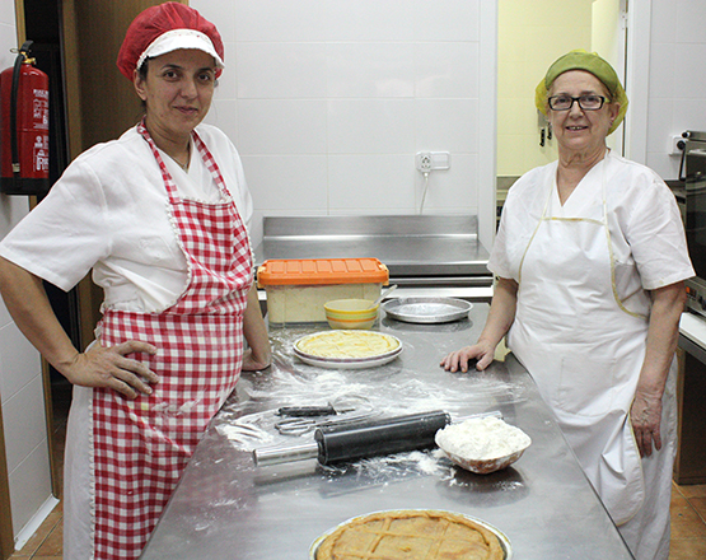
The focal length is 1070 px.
<question>distance from camera to the clear plastic container? Answer in a sentence.</question>
<answer>From the lens, the clear plastic container is about 10.0 ft away.</answer>
<question>Of the round metal tray at [347, 360] and the rolling pin at [360, 439], which is a longer way from the camera? Answer in a sentence.</question>
<answer>From the camera's viewpoint, the farther of the round metal tray at [347, 360] and the rolling pin at [360, 439] is the round metal tray.</answer>
<question>How long would a straight line from the rolling pin at [360, 439] to the clear plastic container at [317, 285] be? Answer in a sentence.</question>
<answer>Between the rolling pin at [360, 439] and the clear plastic container at [317, 285], the distance is 3.0 ft.</answer>
